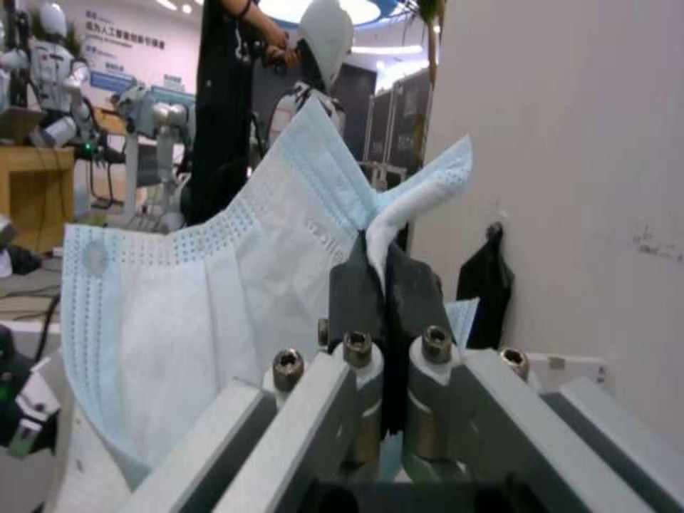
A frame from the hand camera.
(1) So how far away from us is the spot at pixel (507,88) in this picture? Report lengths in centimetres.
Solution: The spot at pixel (507,88) sits about 140.2 centimetres away.
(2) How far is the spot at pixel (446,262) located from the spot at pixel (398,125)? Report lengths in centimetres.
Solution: Around 206.3 centimetres, point to point.
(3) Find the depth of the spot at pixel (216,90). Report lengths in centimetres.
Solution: The depth is 179.2 centimetres.
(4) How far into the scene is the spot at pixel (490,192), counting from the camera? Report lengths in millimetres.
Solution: Its depth is about 1446 millimetres.
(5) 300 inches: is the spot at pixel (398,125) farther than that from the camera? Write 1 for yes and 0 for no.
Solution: 0
